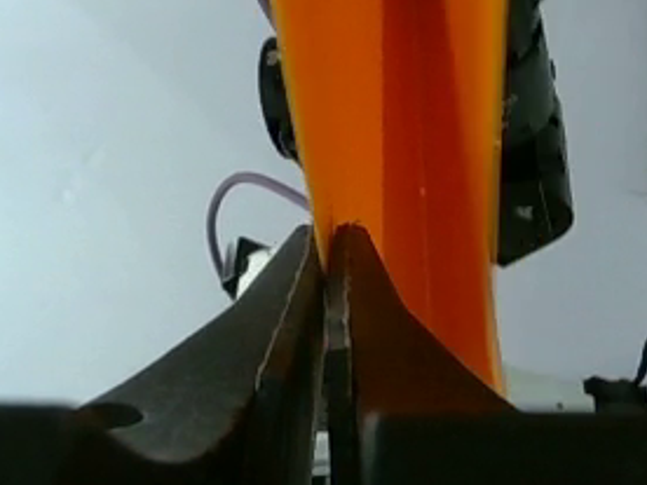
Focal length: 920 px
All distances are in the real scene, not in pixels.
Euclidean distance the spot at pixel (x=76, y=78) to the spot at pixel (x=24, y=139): 4in
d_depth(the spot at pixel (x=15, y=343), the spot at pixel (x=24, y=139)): 7in
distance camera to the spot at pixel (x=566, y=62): 37in
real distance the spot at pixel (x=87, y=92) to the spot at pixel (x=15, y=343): 16in
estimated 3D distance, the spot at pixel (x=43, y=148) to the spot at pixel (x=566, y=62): 24in
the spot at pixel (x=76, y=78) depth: 40in
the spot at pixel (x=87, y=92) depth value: 40in
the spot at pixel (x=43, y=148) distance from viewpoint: 42in
